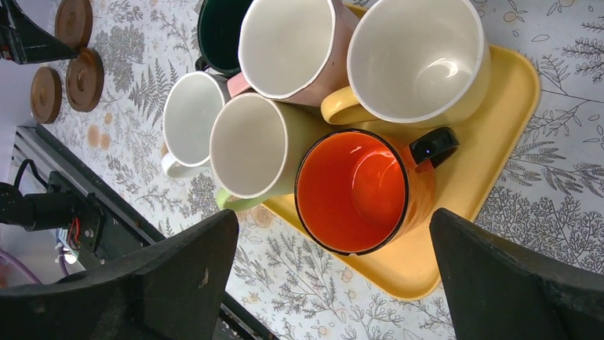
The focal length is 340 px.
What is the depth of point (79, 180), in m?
0.597
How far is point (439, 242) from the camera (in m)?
0.139
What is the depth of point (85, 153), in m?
0.592
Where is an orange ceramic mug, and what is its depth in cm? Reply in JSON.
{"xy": [365, 174], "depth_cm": 31.1}
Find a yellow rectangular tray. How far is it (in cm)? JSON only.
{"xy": [400, 268], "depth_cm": 30.4}
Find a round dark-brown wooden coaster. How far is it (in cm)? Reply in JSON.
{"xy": [84, 80], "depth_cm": 57.7}
